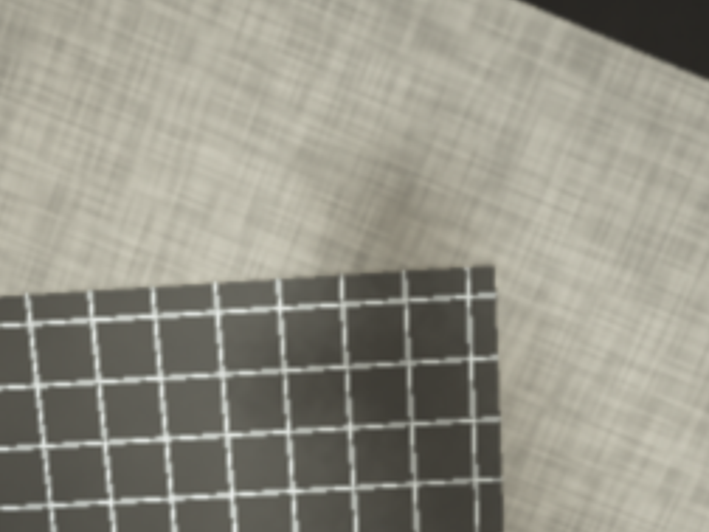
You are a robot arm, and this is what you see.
The depth of point (479, 513) is 326 mm.
From where the picture was taken, point (609, 119) is about 334 mm away.
Point (18, 336) sits 321 mm from the camera.
